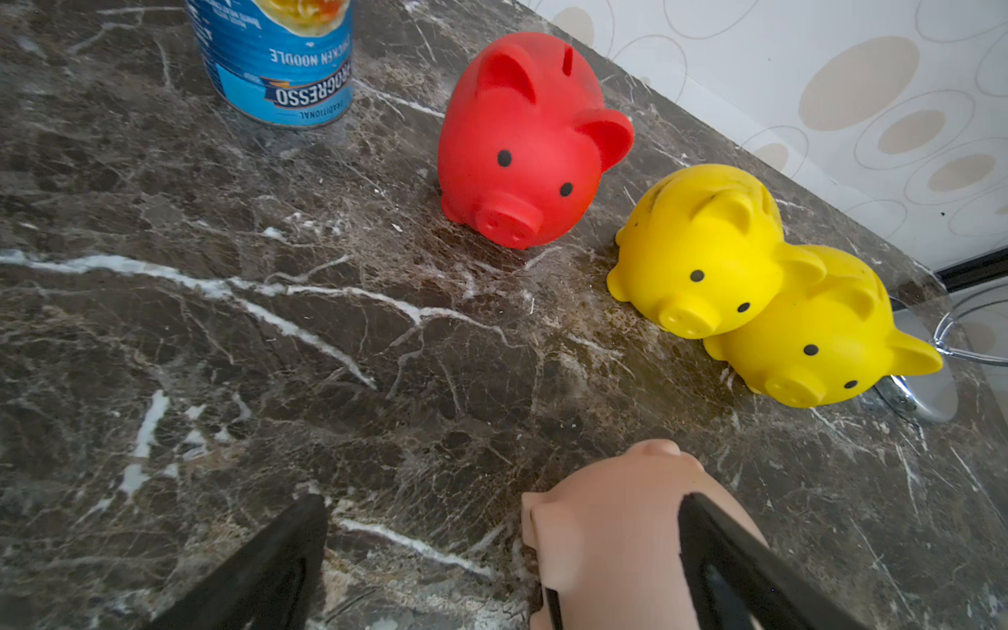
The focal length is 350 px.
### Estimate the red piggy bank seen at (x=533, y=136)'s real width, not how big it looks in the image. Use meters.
0.092 meters

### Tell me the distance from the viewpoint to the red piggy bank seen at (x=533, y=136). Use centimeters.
17.3 centimeters

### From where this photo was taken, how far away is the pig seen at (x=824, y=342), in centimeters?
22.7 centimeters

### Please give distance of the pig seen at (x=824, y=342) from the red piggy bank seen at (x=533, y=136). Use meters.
0.223 meters

